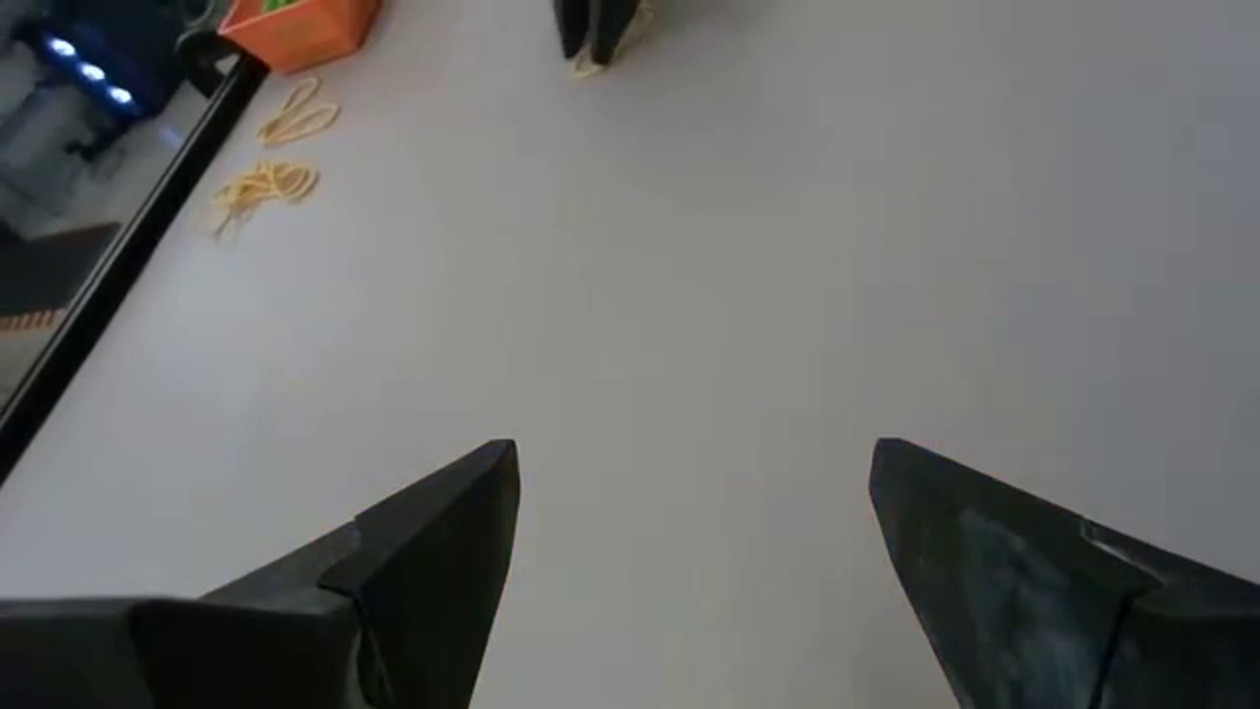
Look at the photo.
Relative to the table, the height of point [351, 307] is zero centimetres.
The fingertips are fourteen centimetres off the table.
